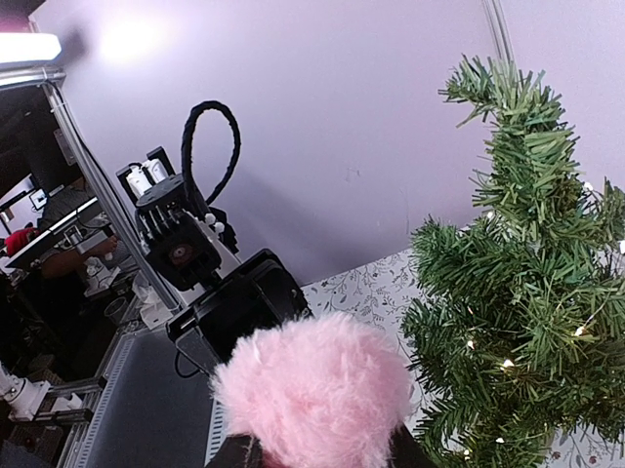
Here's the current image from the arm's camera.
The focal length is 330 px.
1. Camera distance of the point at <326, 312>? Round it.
about 70 cm
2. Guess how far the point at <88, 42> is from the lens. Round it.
about 55 cm
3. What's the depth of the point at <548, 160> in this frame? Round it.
about 13 cm
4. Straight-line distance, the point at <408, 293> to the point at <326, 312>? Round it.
about 18 cm
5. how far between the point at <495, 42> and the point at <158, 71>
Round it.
about 78 cm
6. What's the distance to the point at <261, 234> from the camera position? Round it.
about 80 cm
